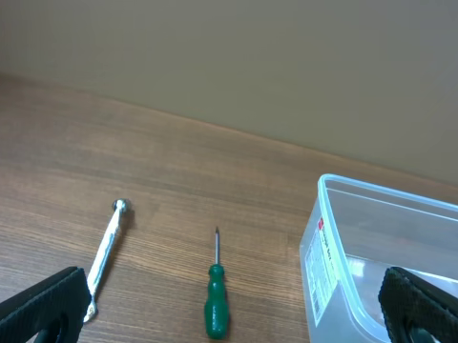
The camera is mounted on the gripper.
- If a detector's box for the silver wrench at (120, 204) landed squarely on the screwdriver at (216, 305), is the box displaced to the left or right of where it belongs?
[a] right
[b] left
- a
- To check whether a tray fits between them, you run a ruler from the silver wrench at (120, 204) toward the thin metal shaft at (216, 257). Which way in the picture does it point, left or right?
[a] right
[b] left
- a
